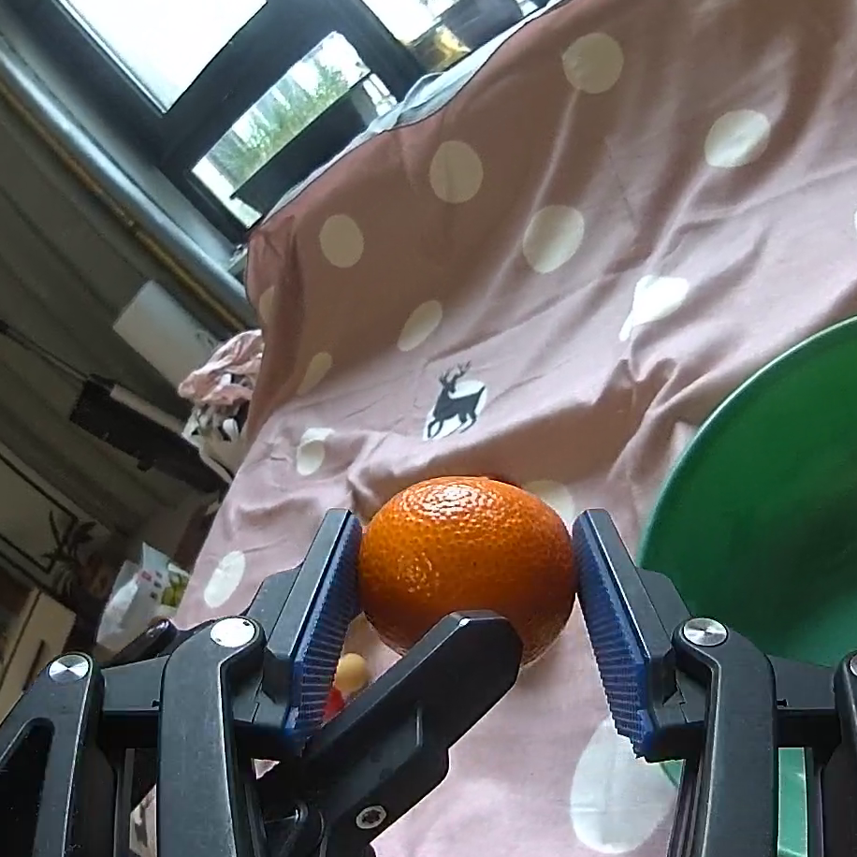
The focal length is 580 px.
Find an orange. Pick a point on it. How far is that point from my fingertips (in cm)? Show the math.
Where the fingertips would meet: pixel (474, 533), depth ≈ 12.9 cm
Orange: pixel (458, 541), depth ≈ 10.3 cm
Forward = object depth − fingertip depth = 10.3 − 12.9 = -2.6 cm
Right of the fingertips ≈ -0.3 cm
Down from the fingertips ≈ -0.6 cm
Total distance = √(forward² + right² + down²) = √((-2.6)² + (-0.3)² + (-0.6)²) = 2.7 cm
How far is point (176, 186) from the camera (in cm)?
137.3
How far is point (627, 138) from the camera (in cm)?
50.6
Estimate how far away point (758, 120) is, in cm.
42.5
